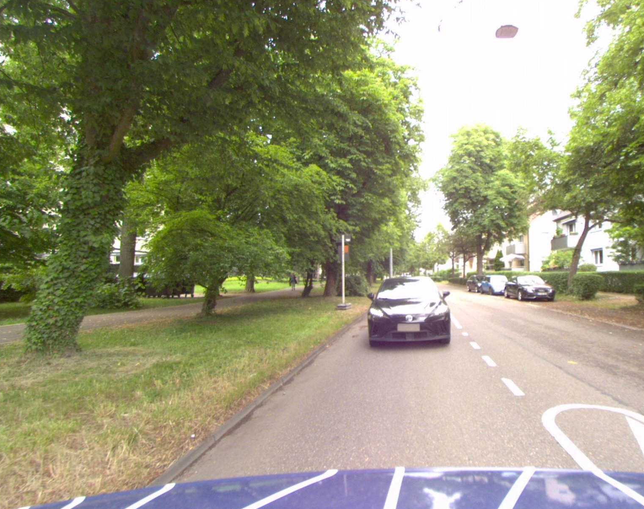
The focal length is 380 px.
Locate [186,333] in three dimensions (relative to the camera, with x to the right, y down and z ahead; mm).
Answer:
(-3143, 1956, 10214)

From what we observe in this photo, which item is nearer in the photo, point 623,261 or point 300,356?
point 300,356

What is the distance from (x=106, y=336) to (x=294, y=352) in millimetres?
5172

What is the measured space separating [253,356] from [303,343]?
1732 millimetres

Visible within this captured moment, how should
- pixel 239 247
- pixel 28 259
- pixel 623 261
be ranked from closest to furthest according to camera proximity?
pixel 239 247 → pixel 28 259 → pixel 623 261

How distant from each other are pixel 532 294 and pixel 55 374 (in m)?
18.6

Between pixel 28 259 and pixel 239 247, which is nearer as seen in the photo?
pixel 239 247

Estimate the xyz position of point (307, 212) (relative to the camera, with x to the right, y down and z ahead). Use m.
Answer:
(-0.32, -1.51, 14.45)

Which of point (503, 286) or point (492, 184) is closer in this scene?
point (503, 286)

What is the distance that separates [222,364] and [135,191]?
291cm

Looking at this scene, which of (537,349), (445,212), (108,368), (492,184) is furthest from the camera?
(445,212)

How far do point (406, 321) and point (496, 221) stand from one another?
2864 cm

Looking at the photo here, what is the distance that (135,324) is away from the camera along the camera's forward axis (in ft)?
40.8

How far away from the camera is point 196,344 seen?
8.60m

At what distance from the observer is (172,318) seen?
47.0ft

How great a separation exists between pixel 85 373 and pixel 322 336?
4.82 m

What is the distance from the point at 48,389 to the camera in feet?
18.1

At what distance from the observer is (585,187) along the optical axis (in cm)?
1086

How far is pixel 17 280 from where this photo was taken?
1802 centimetres

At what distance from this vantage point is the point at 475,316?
13326 mm

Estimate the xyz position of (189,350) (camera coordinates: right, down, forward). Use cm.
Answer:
(-240, 185, 792)

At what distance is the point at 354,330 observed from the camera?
38.7ft

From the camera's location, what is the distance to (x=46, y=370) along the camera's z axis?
608 cm
